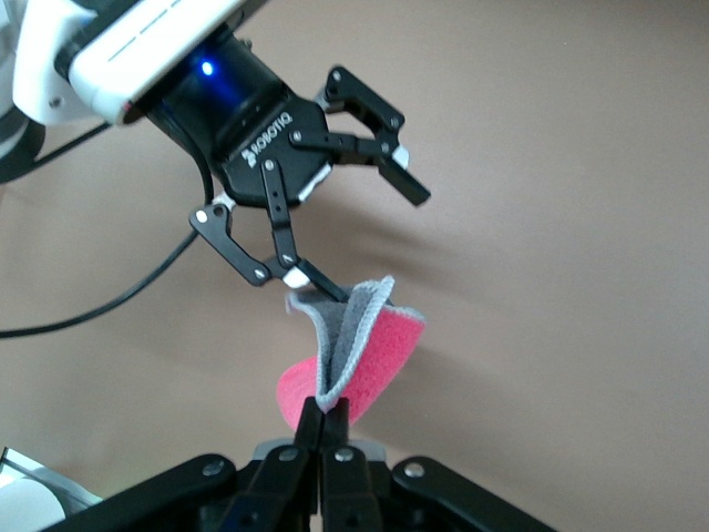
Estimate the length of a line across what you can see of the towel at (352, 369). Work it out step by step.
Real size ≈ 4.9 cm
Edges: (342, 303), (360, 417)
Apparent size = sqrt((360 - 342)^2 + (417 - 303)^2) = 115 px
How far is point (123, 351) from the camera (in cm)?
60.0
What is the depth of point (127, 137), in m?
0.616
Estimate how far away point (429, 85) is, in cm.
54.2
